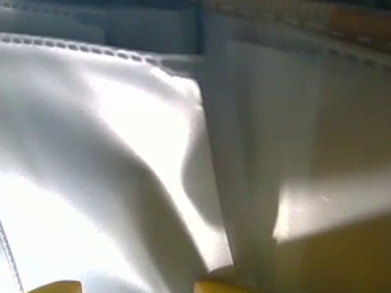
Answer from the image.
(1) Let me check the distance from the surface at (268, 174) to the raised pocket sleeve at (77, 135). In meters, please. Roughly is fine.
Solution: Close to 0.03 m.
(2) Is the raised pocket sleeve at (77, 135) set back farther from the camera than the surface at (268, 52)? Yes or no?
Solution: Yes
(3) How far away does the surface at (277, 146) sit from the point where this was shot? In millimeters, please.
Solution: Close to 72 mm.
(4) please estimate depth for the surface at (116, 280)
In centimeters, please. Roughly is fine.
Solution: Somewhere near 11 cm.
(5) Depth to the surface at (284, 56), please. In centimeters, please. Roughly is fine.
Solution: 7 cm.
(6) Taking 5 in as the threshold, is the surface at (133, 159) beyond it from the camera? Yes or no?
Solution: No
